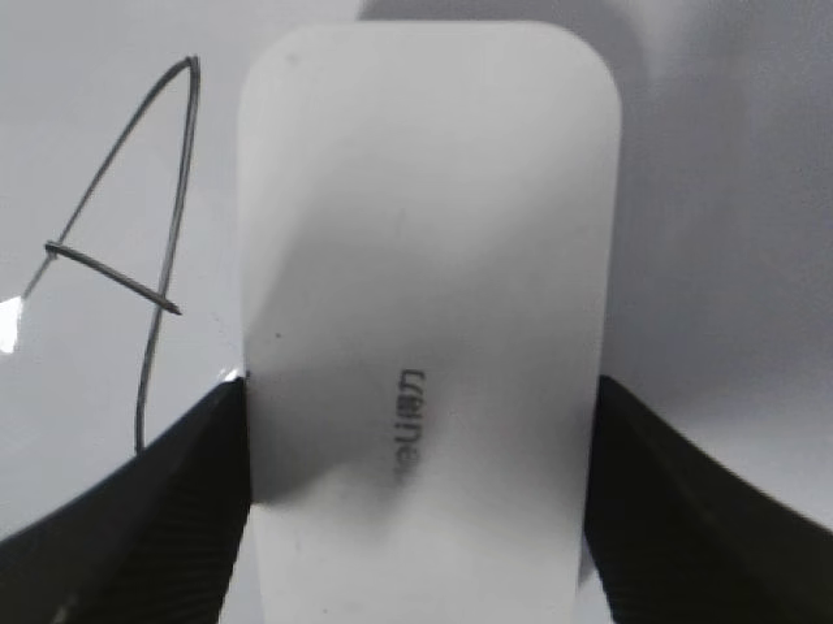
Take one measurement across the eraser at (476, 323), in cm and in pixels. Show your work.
Actual span: about 6.0 cm
Endpoints: (244, 323), (603, 323)
Span in pixels = 603 - 244 = 359 px
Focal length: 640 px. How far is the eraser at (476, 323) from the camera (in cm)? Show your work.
Distance = focal length * actual span / span in pixels = 640 * 6.0 / 359 = 10.7 cm
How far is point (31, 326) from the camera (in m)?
0.169
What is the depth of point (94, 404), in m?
0.169
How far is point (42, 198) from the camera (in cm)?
15.8
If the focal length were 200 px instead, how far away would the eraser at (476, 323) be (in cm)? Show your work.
Distance = focal length * actual span / span in pixels = 200 * 6.0 / 359 = 3.3 cm
